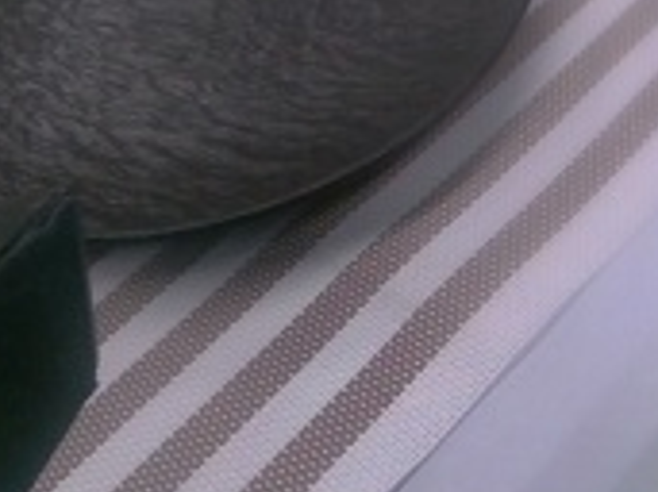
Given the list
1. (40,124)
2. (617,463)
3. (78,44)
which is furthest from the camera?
(78,44)

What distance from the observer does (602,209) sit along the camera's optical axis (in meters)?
0.206

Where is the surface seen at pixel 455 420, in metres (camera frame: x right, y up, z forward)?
(0.028, -0.038, 0.184)

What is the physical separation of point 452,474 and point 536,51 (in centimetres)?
12.8

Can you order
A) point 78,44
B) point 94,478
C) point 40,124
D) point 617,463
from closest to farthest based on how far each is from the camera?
point 617,463 → point 94,478 → point 40,124 → point 78,44

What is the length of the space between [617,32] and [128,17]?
0.157 m

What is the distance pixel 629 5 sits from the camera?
243 mm

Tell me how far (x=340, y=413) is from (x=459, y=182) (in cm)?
7.0

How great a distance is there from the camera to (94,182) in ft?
0.748

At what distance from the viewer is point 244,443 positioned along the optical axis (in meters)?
0.192

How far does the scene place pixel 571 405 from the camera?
18.0 cm

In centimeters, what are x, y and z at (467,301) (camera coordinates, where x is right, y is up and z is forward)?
(3.3, -1.3, 19.9)

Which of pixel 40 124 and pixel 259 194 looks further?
pixel 40 124

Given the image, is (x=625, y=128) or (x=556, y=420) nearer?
(x=556, y=420)

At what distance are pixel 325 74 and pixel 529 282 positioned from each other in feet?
0.286

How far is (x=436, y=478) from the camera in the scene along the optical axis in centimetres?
17.8

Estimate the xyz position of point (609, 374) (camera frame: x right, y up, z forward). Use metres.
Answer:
(0.062, -0.028, 0.182)

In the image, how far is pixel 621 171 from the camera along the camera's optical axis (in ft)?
0.692

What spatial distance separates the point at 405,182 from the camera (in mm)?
224

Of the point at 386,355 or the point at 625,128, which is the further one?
the point at 625,128

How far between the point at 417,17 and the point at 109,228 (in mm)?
107

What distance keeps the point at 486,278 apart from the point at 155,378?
83 millimetres

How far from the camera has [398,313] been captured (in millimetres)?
202
